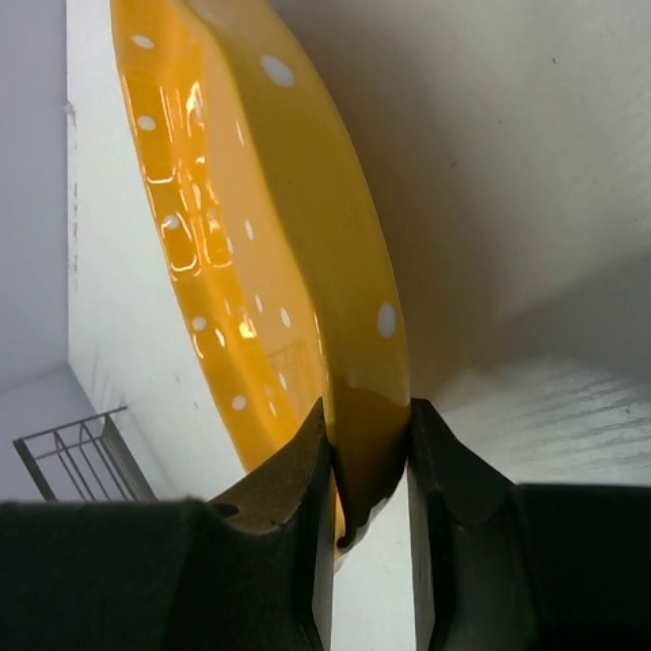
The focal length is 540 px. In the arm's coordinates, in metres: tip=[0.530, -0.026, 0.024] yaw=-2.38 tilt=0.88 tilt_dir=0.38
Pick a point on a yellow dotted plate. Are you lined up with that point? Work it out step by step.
Yellow dotted plate: at (307, 210)
Where the gripper would land if it went straight down: (450, 365)
Error right in the picture ~ 0.005 m, after correcting for the viewing angle (in raw pixels, the point is left of the landing spot)
Error up in the picture ~ 0.063 m
Picture right, in the arm's axes = (cos(yaw), sin(yaw)) = (cos(-2.38), sin(-2.38)) = (-0.724, -0.690)
Picture up, in the arm's axes = (-sin(yaw), cos(yaw)) = (0.690, -0.724)
Move = error right * picture right + error up * picture up = 0.005 * (-0.724, -0.690) + 0.063 * (0.690, -0.724) = (0.040, -0.049) m
Target = tip + move = (0.530, -0.026) + (0.040, -0.049) = (0.570, -0.075) m
Length of the move = sqrt(0.040**2 + (-0.049)**2) = 0.063 m
Lined up (within 0.02 m)? 0.063 >= 0.02, so no
